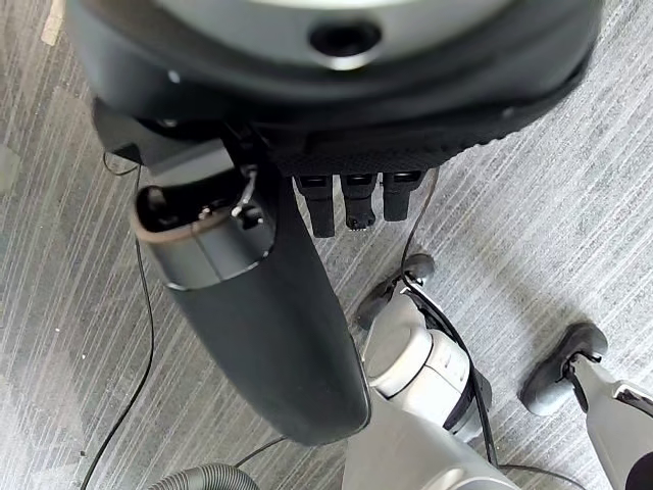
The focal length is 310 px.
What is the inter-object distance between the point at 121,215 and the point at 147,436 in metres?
0.635

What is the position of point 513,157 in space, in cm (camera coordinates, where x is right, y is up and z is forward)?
(33.2, 17.5, 54.5)

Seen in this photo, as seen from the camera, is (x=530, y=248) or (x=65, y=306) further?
(x=65, y=306)

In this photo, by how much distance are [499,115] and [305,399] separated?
8.2 cm

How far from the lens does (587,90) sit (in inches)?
19.99

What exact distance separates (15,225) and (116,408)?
0.611 meters

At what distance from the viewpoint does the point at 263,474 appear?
789 millimetres

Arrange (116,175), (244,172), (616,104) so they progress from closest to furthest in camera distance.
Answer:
(244,172) < (616,104) < (116,175)

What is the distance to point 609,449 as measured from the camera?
357mm

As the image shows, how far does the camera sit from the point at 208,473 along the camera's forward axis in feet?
1.441

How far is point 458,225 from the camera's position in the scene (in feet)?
1.910

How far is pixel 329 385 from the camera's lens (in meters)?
0.091

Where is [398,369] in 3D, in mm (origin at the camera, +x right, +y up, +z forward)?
(69, -107, 294)

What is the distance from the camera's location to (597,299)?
1.844 ft

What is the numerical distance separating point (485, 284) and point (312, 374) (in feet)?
1.954

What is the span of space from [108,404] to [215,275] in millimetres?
1145

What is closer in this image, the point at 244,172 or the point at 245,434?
the point at 244,172

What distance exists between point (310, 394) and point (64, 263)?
41.49 inches

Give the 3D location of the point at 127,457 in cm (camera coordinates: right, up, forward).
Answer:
(-60.9, -61.8, 95.0)

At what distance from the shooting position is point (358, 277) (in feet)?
2.098

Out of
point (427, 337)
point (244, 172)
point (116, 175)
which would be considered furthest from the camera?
point (116, 175)

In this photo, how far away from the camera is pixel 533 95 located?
5.4cm

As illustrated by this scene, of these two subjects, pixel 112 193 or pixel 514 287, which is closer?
pixel 514 287
